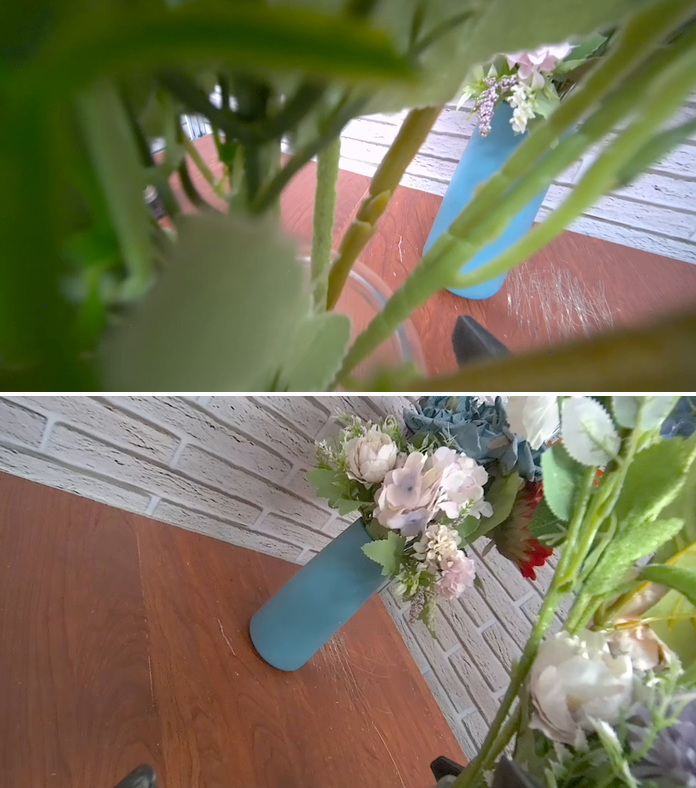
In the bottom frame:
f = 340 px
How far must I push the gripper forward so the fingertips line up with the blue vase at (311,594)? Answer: 307 millimetres.
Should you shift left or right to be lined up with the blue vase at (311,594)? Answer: Left.
